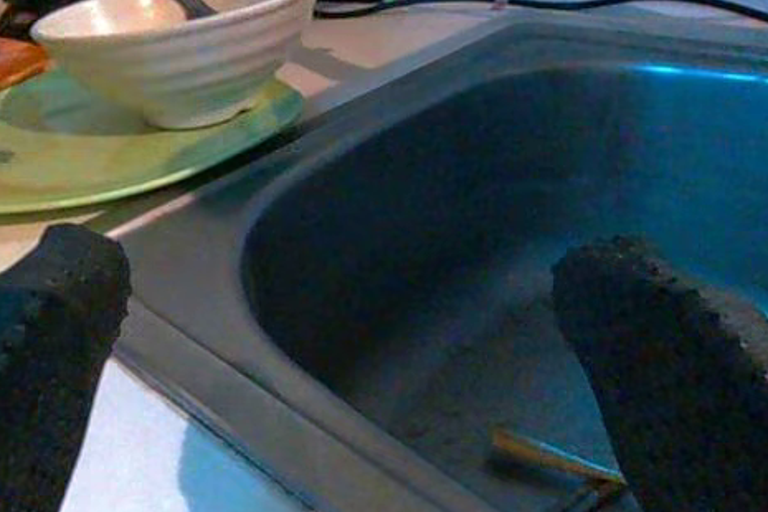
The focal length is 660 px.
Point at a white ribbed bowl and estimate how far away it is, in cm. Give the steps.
Pixel: (128, 43)
Opposite edges: (72, 75), (304, 27)
Span in pixels = sqrt((304 - 72)^2 + (75 - 27)^2) = 237 px
True span: about 12.0 cm
Depth = focal length * true span / span in pixels = 660 * 12.0 / 237 = 33.4 cm
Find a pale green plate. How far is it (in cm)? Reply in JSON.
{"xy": [43, 146], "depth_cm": 37.1}
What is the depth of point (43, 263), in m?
0.086
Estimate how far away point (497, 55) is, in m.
0.457
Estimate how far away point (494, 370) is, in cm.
43.0
